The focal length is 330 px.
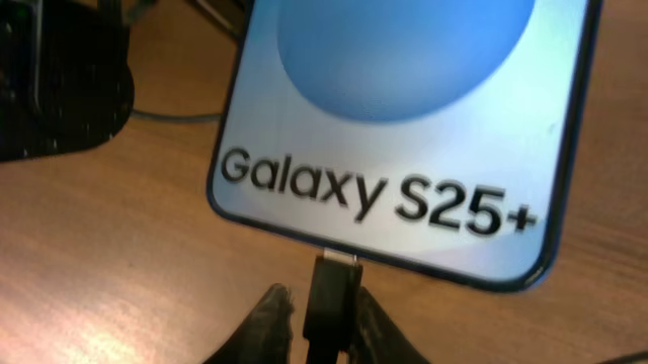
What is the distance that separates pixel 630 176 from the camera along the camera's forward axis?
11.61 inches

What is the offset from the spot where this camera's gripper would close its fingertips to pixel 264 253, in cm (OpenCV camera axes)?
(-5.9, 4.0, 24.8)

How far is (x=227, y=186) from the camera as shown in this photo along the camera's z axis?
3.21 inches

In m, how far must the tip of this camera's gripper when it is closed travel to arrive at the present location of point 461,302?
0.24

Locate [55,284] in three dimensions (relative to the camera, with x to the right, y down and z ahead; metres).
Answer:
(-0.314, 0.122, 0.384)

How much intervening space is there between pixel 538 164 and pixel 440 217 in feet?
0.06

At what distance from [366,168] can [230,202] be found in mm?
35

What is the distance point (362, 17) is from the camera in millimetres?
74

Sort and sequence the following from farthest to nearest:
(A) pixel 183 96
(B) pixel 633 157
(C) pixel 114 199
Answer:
(A) pixel 183 96, (C) pixel 114 199, (B) pixel 633 157

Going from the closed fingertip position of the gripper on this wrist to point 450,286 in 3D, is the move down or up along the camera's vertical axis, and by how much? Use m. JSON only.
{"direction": "down", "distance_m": 0.060}

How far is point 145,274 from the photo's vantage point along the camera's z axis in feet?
1.19

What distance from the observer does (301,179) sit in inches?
2.91

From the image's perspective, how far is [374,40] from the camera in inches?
2.84

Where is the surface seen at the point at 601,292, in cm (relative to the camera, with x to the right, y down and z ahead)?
(23.0, 9.2, 26.7)

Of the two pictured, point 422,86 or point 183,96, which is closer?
point 422,86

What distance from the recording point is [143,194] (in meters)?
0.41

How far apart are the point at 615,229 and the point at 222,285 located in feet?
1.21

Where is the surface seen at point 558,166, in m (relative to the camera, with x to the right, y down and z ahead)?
(0.041, -0.003, 0.057)

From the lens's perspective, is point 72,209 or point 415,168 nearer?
point 415,168

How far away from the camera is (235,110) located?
0.08m

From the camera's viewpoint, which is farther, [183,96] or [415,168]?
[183,96]

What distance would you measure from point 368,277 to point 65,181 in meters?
0.42

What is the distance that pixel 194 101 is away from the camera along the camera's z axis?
17.52 inches

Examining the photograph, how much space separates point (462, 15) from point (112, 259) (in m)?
0.43

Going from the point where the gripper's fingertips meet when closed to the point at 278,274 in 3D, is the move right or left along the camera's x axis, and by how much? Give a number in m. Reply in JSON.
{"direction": "left", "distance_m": 0.042}

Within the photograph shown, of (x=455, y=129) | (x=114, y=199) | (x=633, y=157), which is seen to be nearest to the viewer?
(x=455, y=129)

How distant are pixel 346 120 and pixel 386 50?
0.057 ft
